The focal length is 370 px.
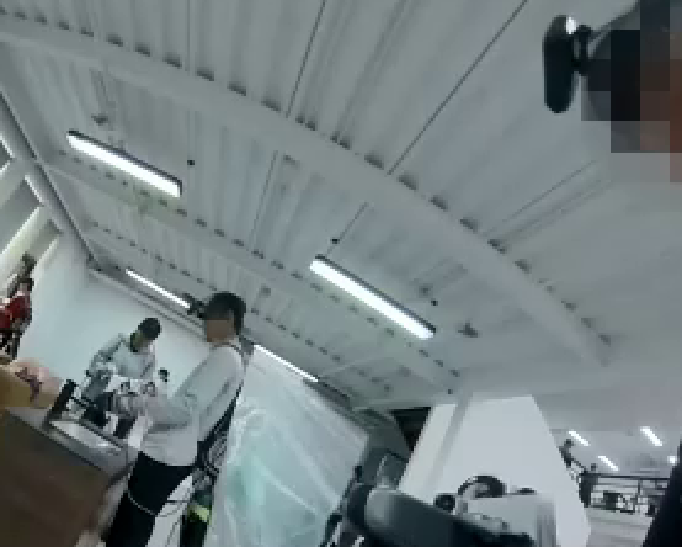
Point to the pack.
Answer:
(267,496)

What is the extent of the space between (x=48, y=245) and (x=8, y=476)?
465.7 cm

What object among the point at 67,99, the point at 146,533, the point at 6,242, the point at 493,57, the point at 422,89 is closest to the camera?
the point at 146,533

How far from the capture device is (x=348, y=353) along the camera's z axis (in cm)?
521.9

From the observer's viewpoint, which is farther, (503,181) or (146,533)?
(503,181)

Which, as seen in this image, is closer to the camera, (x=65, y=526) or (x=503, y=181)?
(x=65, y=526)

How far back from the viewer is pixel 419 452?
14.120ft

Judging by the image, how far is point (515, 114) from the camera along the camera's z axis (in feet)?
6.054

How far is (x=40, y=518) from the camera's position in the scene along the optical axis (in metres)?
0.808

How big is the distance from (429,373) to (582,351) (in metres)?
1.913

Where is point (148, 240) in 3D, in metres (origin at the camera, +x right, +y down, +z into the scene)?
(-2.560, -0.548, 4.697)

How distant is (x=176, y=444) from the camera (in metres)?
1.321

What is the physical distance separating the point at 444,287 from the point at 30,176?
15.683ft

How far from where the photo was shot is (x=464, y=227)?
8.440 feet

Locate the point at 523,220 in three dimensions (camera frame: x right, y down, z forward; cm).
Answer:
(113.0, -35.7, 234.4)

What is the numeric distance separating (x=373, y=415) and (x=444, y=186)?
153.31 inches

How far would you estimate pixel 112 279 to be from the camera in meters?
4.794

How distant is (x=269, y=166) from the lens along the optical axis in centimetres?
287.2
